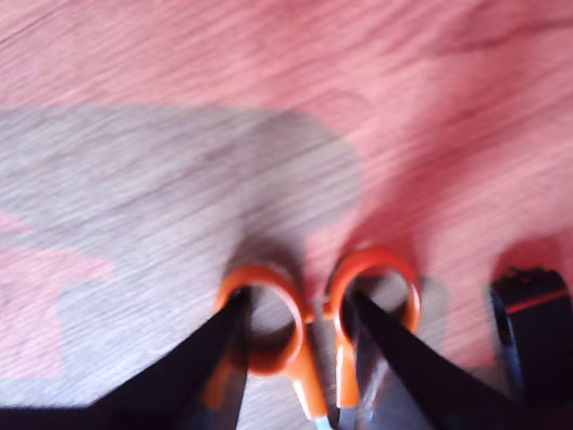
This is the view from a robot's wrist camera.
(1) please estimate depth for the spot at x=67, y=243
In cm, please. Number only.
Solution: 12.8
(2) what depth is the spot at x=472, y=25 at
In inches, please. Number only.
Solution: 4.4
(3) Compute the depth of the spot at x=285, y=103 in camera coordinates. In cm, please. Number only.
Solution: 11.7
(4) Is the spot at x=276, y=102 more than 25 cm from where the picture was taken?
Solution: No
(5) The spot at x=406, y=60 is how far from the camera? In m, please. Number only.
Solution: 0.115
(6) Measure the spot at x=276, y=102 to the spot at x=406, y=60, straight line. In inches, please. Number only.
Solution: 1.3
